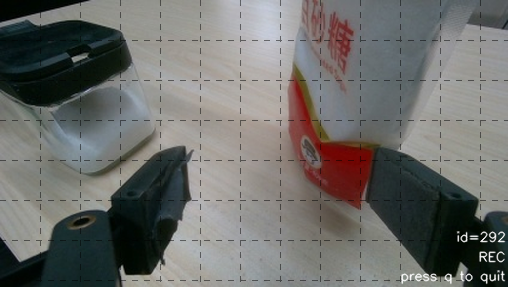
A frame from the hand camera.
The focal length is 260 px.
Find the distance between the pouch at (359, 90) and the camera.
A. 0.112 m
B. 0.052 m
A.

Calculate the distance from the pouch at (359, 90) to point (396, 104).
0.015 m.

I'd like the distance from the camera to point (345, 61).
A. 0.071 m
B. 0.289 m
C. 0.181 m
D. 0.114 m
D.

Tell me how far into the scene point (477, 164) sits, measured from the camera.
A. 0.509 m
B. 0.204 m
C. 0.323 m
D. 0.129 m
B.

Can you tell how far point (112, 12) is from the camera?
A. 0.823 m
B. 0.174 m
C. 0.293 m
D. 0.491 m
D.

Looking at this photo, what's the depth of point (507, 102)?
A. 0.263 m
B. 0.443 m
A.

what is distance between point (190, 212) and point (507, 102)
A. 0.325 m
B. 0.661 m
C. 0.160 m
A.

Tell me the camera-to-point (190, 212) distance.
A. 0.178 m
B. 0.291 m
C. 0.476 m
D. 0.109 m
A.

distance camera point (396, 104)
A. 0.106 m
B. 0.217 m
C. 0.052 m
A.

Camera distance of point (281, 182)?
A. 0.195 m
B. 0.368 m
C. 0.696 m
A.

